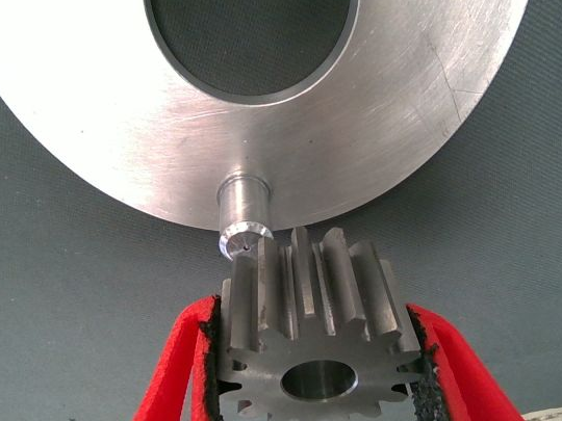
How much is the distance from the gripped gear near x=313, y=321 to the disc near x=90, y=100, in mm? About 80 millimetres.
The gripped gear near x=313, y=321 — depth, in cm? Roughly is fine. Roughly 7 centimetres.
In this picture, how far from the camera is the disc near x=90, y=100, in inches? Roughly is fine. Somewhere near 4 inches.
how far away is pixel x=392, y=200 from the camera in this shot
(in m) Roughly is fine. Depth: 0.14 metres.
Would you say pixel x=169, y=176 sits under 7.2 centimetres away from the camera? no
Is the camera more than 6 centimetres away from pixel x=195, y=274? yes
